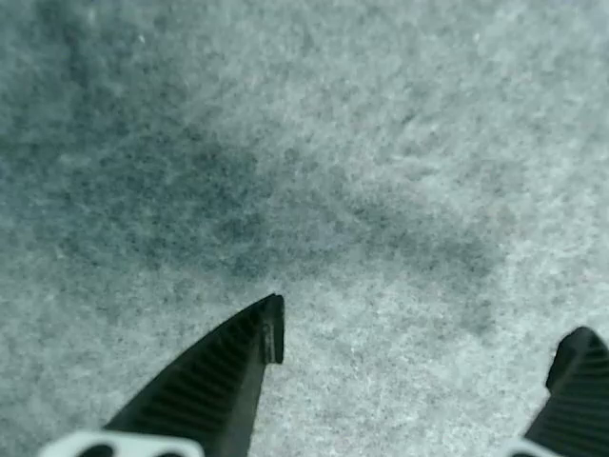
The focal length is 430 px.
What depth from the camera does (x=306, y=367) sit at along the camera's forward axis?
0.457ft

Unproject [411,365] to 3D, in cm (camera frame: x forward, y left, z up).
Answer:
(13.9, -3.1, -4.4)

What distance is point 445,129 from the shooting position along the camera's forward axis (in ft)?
0.393

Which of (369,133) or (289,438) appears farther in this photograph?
(289,438)

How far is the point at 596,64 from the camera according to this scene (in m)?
0.116

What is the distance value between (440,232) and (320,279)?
39 mm

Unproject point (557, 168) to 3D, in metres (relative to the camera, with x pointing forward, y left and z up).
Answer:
(0.123, -0.069, 0.017)

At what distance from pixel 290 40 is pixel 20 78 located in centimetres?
7.4

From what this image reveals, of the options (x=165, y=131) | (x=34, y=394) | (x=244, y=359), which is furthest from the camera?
(x=34, y=394)

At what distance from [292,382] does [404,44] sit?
4.22 inches

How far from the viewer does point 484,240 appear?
12.8 cm

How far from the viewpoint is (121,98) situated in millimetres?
117

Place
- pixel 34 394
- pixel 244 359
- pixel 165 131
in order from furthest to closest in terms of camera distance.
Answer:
pixel 34 394, pixel 165 131, pixel 244 359

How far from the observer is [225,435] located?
0.259 feet

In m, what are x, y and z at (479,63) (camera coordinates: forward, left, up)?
(0.116, -0.044, 0.045)

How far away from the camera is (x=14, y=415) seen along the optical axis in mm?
143

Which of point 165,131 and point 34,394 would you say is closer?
point 165,131

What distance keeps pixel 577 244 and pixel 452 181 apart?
0.142 ft

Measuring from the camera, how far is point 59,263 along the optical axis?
0.130 meters

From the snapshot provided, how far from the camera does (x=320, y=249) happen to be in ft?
0.423

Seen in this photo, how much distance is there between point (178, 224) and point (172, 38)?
1.99 inches

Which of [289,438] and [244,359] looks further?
[289,438]

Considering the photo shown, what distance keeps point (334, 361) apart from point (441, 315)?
0.121ft
